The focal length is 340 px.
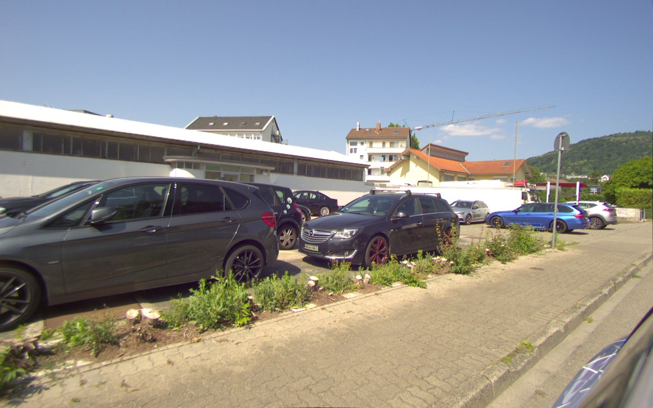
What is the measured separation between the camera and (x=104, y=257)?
12.4ft

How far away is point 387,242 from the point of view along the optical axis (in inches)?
263

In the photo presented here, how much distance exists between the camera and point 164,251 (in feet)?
13.8

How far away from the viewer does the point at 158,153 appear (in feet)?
54.3

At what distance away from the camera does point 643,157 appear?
35.2m

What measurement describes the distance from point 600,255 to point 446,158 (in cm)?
4668

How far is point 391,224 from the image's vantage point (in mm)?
6910

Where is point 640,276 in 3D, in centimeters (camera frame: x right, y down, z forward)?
(655, 151, 694)

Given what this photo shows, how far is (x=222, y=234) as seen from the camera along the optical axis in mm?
4713

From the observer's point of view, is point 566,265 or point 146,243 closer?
point 146,243

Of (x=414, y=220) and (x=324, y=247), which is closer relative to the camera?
(x=324, y=247)

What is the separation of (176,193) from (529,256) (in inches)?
306

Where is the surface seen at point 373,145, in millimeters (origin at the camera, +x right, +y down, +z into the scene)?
(10746, -11213, 71151)

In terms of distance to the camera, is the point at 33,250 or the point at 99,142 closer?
the point at 33,250

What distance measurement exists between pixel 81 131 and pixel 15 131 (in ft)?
6.88

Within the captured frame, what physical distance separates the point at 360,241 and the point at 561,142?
7.22m

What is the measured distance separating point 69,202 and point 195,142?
14073mm

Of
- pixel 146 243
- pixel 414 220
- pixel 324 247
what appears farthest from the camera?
pixel 414 220

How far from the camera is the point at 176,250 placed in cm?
429

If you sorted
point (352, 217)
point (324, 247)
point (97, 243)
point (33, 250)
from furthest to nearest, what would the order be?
point (352, 217) > point (324, 247) > point (97, 243) > point (33, 250)

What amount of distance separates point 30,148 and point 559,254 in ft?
60.9

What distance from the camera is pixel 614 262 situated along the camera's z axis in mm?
7797

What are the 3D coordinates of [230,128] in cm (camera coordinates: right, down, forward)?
(-2109, -1574, 7746)
